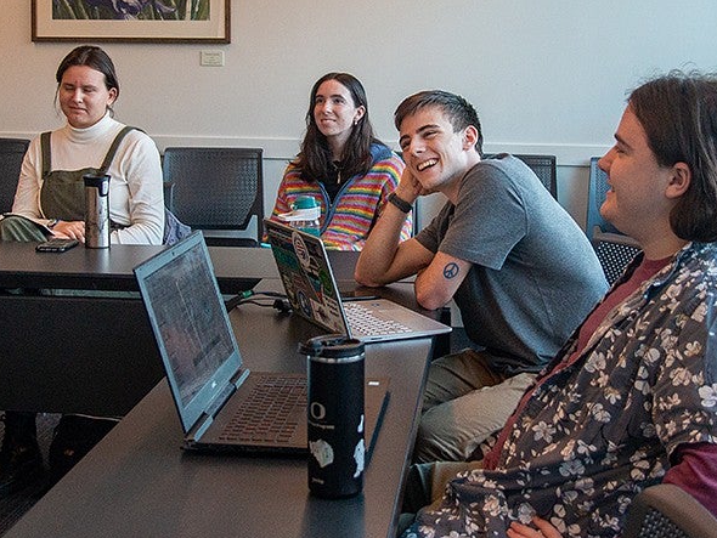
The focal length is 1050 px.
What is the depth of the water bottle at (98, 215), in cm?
294.3
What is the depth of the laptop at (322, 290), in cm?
224.2
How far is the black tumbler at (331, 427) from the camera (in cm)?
135.4
